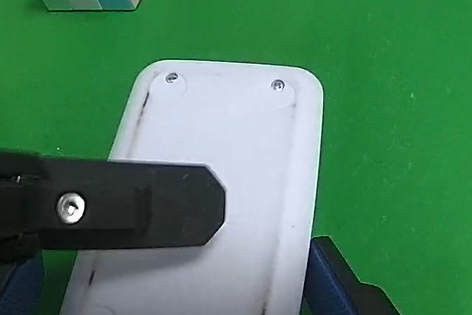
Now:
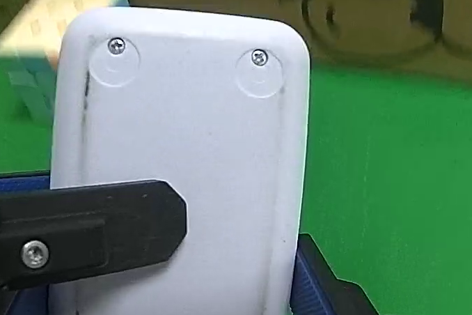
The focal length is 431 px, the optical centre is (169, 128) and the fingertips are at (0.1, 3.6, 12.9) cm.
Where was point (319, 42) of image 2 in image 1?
out of view
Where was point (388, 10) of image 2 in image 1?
out of view
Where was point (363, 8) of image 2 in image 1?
out of view
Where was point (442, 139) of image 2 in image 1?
out of view
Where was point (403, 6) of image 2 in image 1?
out of view
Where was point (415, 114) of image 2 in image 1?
[462, 13]
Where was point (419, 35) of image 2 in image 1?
out of view
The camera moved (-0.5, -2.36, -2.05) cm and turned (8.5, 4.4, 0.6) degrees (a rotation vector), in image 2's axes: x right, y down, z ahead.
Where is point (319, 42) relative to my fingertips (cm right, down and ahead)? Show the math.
Match in image 1: out of view, so can't triangulate
Estimated depth: about 18.6 cm
Right of the camera: about 6.9 cm
Down from the camera: about -3.9 cm
Offset = (right, down, depth) - fingertips = (6.9, -3.9, 18.6) - (0.1, 3.6, 12.9) = (6.8, -7.5, 5.7) cm
Would closing now pinch that exact spot? no
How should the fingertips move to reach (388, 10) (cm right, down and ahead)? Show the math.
Match in image 1: out of view, so can't triangulate
Estimated depth: about 15.9 cm
Right of the camera: about 9.2 cm
Down from the camera: about -5.0 cm
Offset = (right, down, depth) - fingertips = (9.2, -5.0, 15.9) - (0.1, 3.6, 12.9) = (9.1, -8.6, 3.0) cm
Would closing now pinch that exact spot? no
